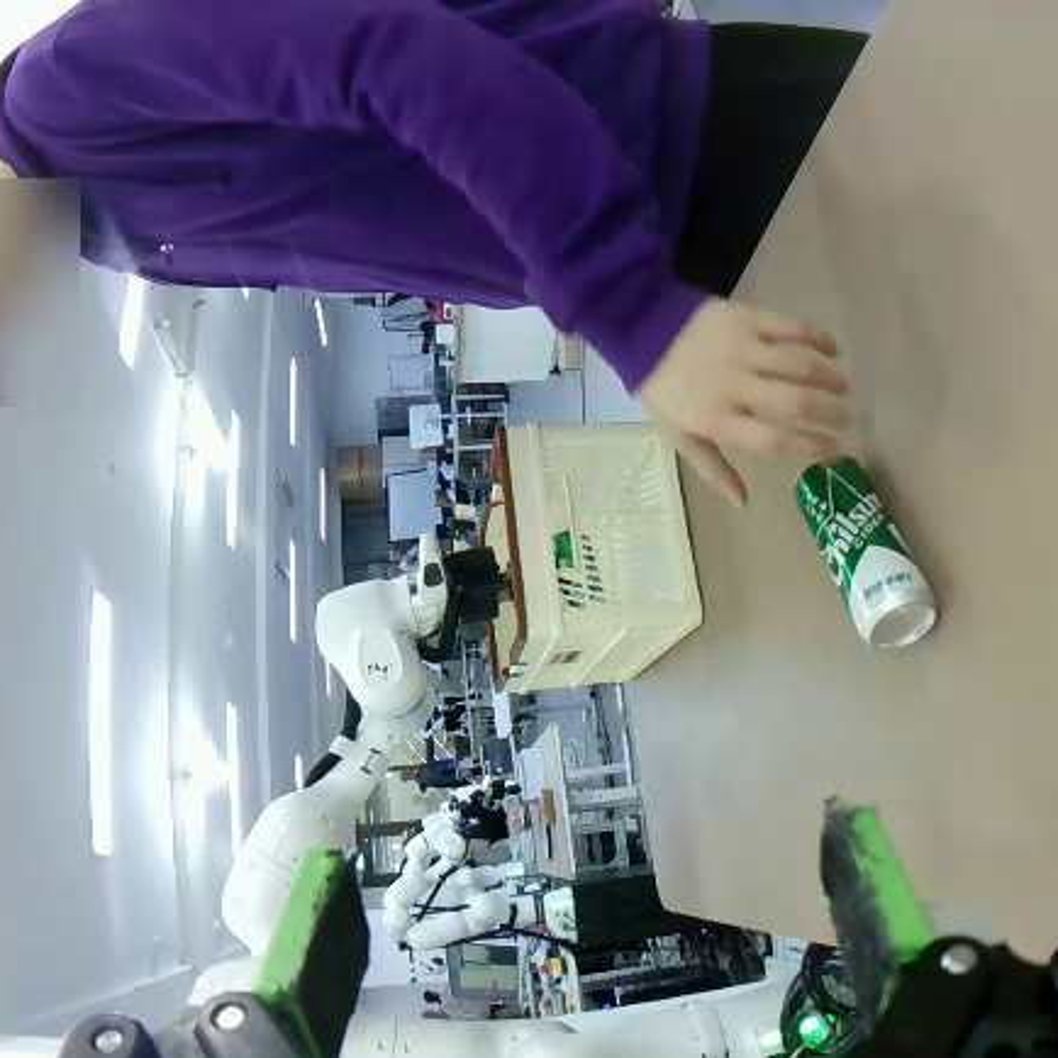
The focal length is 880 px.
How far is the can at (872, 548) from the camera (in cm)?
56.4
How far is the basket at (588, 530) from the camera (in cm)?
99.3
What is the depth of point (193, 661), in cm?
445.6
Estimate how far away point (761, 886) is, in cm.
84.4
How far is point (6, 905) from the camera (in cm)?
215.4
